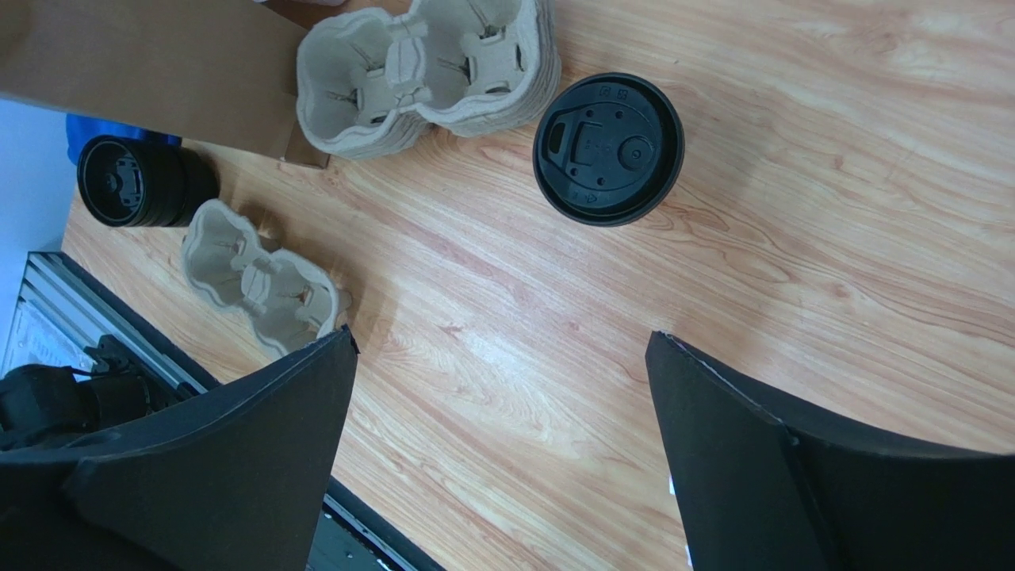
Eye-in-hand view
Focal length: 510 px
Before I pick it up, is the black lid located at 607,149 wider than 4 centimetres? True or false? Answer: True
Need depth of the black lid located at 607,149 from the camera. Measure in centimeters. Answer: It's 28.9 centimetres away.
